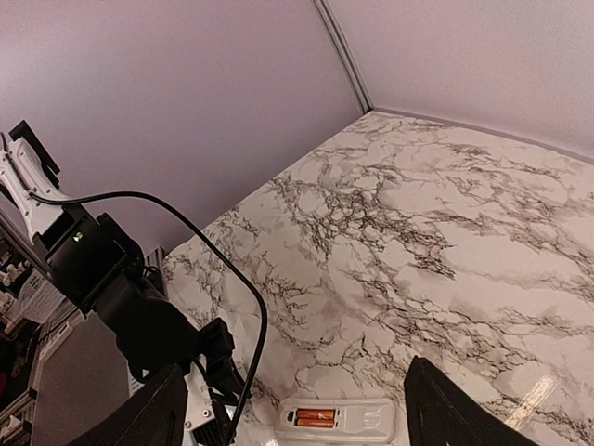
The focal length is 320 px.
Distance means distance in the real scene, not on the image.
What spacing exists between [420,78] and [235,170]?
52.4 centimetres

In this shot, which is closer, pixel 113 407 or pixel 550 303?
pixel 550 303

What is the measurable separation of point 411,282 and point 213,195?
1.923ft

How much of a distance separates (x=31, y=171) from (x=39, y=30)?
0.530 meters

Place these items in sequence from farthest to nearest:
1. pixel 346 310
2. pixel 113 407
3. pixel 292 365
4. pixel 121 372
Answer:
pixel 121 372 > pixel 113 407 > pixel 346 310 > pixel 292 365

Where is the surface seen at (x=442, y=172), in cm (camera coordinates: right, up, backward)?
(27.2, 8.6, -52.2)

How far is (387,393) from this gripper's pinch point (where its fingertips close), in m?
0.264

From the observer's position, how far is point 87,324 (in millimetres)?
703

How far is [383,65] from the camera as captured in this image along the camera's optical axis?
742 mm

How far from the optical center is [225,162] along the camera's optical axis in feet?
2.666

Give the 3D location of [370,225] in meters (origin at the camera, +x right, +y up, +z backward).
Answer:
(0.133, -0.007, -0.512)

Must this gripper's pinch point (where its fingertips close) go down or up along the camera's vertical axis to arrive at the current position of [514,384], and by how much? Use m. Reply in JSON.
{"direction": "down", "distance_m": 0.109}

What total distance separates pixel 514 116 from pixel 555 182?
0.186 m

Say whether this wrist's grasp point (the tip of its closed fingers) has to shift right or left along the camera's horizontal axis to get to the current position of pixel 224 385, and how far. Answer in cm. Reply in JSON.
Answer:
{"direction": "left", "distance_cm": 7.0}

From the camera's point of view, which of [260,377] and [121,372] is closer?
[260,377]

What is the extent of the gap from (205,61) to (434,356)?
75.8cm

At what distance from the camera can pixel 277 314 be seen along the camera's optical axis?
46.0 centimetres

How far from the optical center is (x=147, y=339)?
8.26 inches

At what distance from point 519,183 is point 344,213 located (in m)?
0.309

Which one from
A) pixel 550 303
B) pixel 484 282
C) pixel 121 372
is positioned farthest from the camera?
pixel 121 372

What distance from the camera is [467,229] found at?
406 millimetres

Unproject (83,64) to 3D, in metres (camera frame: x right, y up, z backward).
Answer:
(-0.475, 0.360, -0.573)

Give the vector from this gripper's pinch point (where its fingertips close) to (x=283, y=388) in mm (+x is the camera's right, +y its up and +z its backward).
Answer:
(-10, -156, -265)

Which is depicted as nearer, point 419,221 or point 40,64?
point 419,221

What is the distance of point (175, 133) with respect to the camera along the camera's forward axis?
0.733 metres

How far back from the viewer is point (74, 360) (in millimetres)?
603

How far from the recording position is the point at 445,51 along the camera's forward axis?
0.544m
